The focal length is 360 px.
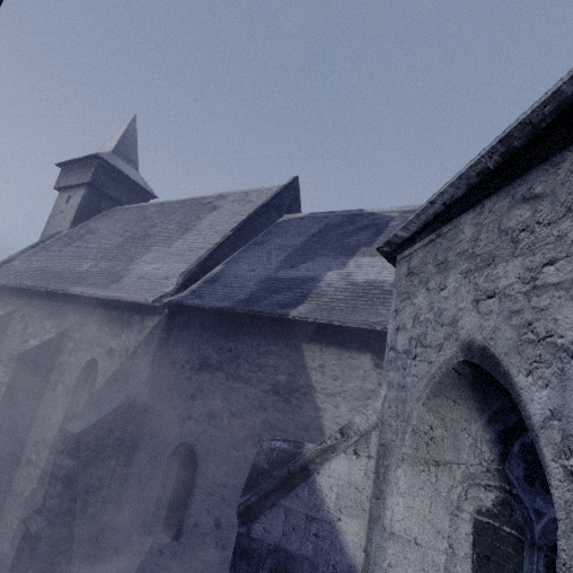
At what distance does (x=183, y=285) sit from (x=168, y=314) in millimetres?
866

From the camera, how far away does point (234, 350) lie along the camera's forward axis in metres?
8.10

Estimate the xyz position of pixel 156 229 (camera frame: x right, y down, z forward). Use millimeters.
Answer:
(-5315, -2305, 14505)

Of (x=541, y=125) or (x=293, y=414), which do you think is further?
(x=293, y=414)

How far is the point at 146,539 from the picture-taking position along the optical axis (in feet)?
25.0

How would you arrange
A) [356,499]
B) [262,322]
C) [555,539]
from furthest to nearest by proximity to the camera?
[262,322], [356,499], [555,539]

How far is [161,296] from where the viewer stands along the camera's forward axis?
30.0ft

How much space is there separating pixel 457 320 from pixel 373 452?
1.44 meters

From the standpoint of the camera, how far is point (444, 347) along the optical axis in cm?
248

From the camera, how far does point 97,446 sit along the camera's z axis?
7823mm

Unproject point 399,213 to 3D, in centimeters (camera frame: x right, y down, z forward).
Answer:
(332, -214, 1085)

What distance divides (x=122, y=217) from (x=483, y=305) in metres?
18.9

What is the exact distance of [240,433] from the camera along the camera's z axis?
24.0 ft

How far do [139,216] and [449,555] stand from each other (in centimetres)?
1777

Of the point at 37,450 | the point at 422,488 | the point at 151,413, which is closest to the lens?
the point at 422,488

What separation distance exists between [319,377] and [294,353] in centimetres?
73

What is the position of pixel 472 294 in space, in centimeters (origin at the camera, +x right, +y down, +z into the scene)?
(118, 6, 236)

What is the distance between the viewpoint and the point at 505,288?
6.84 feet

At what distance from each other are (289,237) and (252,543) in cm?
906

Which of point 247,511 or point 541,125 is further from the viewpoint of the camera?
point 247,511

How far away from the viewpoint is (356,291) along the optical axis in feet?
24.7

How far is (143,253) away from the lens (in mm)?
12527
